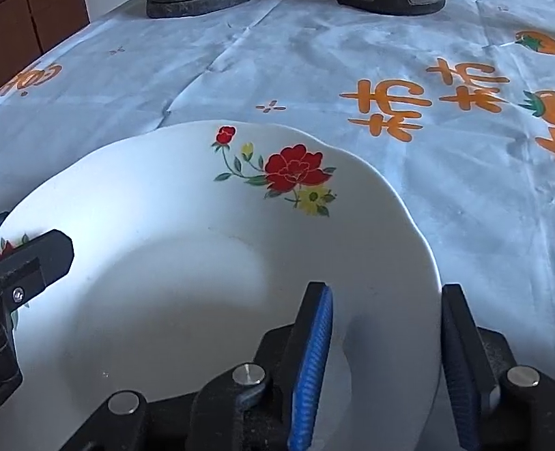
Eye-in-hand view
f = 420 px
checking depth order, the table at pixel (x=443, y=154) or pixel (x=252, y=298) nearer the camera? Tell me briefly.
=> Pixel (x=252, y=298), I think.
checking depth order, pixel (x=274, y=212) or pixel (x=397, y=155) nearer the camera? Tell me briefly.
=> Pixel (x=274, y=212), I think.
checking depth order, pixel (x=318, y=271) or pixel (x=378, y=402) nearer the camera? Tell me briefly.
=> Pixel (x=378, y=402), I think.
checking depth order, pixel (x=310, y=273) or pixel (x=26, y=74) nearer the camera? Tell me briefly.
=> Pixel (x=310, y=273), I think.
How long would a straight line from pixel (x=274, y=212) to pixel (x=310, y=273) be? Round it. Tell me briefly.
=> They're about 3 cm apart.
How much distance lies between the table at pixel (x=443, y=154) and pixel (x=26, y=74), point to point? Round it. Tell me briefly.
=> 47 cm
